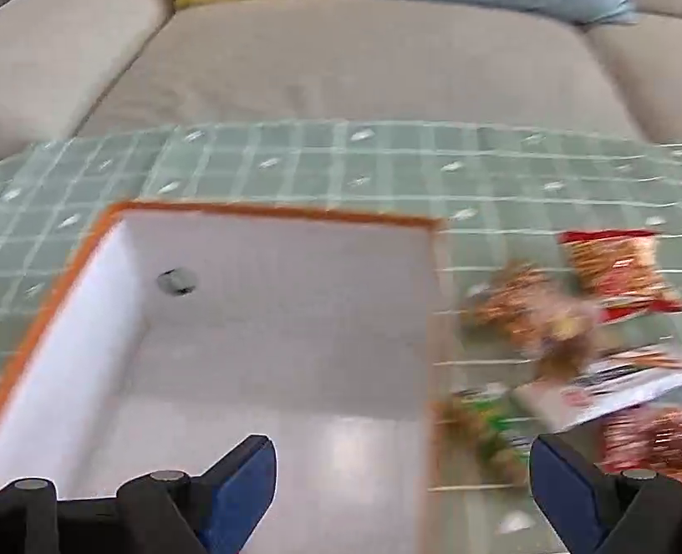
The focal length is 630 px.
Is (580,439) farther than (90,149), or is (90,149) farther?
(90,149)

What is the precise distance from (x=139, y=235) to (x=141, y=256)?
0.77 inches

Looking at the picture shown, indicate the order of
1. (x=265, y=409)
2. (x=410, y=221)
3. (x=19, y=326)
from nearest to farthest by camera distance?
(x=410, y=221) < (x=265, y=409) < (x=19, y=326)

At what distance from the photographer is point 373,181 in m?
0.600

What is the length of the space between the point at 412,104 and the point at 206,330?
391 millimetres

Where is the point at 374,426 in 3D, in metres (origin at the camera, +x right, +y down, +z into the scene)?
(0.021, 0.096, 0.392)

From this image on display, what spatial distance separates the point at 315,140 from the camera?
2.174 feet

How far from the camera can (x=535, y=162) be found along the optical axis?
2.044 feet

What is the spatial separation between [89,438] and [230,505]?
30.1 cm

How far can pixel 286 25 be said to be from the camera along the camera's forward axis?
897 millimetres

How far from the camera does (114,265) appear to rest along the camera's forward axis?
15.63 inches

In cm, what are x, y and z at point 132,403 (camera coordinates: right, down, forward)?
(-14.5, 8.5, 40.9)

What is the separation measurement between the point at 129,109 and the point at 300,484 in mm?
559

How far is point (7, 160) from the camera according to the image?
66.8 cm

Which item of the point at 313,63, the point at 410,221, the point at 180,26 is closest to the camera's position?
the point at 410,221

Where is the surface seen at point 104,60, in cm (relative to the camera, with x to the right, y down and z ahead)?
(-36.2, -32.6, 85.6)

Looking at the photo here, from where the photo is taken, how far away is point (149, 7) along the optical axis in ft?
3.348

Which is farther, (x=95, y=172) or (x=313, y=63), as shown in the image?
(x=313, y=63)

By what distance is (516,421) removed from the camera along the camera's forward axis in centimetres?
39.0

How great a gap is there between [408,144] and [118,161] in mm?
316

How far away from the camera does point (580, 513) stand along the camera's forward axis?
101mm

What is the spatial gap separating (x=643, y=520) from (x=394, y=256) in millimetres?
309

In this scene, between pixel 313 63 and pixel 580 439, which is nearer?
pixel 580 439
